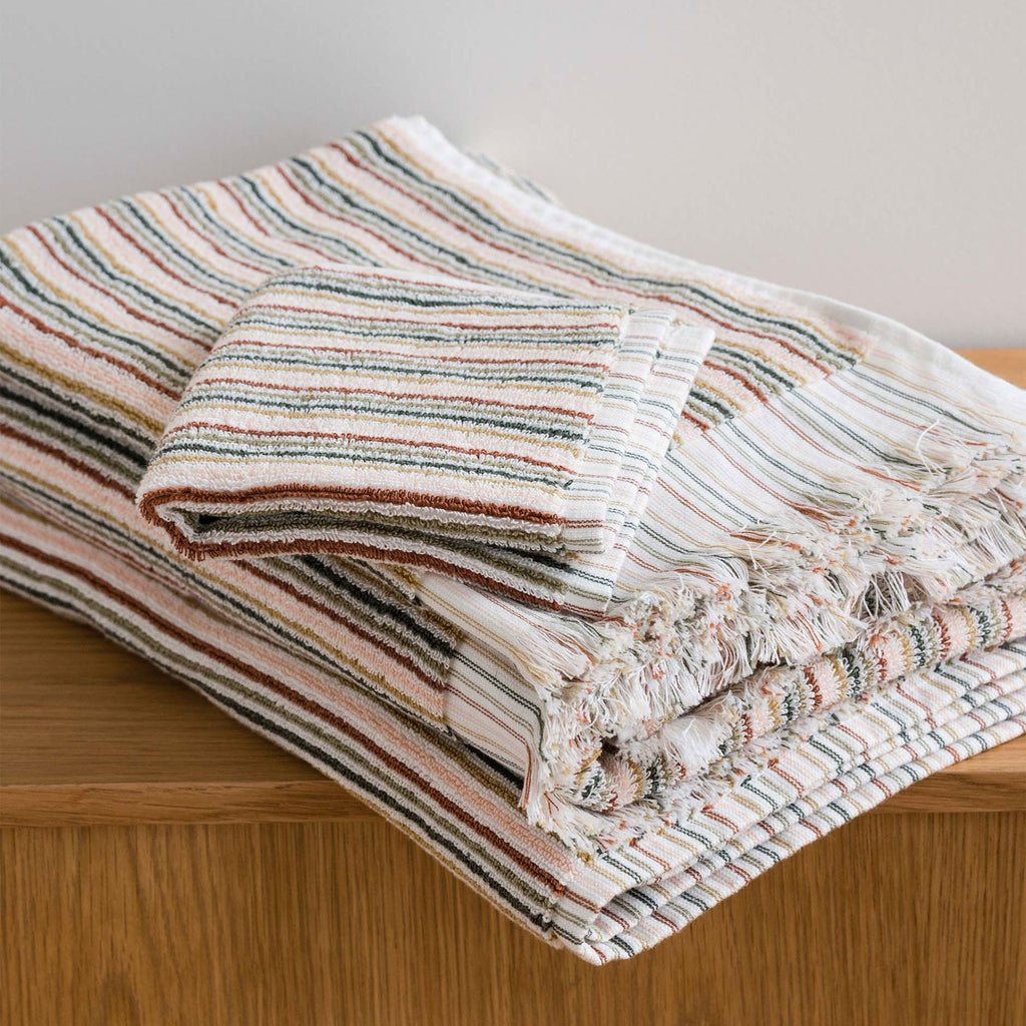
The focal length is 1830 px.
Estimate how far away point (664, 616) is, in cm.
54.7
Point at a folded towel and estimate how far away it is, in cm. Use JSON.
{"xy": [423, 427], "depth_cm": 56.4}
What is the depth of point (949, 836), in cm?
64.4
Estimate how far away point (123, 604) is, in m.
0.690
